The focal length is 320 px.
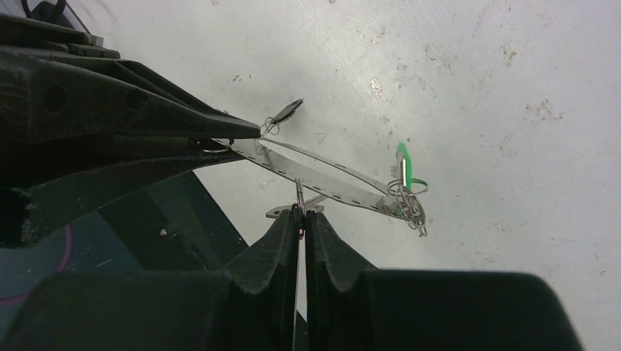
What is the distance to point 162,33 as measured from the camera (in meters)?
0.35

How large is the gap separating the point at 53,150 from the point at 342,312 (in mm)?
117

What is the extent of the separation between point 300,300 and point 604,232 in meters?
0.34

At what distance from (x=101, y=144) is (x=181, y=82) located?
0.852 feet

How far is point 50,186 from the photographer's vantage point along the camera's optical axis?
0.322ft

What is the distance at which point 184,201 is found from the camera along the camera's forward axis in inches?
15.05

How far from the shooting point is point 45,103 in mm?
88

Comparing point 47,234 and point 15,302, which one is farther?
point 15,302

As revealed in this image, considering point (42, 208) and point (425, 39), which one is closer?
point (42, 208)

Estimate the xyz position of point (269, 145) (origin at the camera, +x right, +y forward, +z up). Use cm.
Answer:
(-4.3, 36.1, 3.3)

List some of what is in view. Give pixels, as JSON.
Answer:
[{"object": "tiny silvery key", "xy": [282, 212]}, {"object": "strip", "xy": [323, 179]}]

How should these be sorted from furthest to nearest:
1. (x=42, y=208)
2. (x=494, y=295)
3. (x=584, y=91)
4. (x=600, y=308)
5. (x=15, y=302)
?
(x=15, y=302) > (x=600, y=308) > (x=584, y=91) > (x=42, y=208) > (x=494, y=295)

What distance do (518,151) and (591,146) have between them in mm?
70

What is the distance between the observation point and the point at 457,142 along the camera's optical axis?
13.28 inches

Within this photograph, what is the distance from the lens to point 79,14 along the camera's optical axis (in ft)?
1.18

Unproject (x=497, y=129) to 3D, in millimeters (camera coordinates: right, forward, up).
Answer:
(199, 331, 48)

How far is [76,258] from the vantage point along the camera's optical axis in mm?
414

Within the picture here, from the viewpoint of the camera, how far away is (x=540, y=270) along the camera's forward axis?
0.35 meters
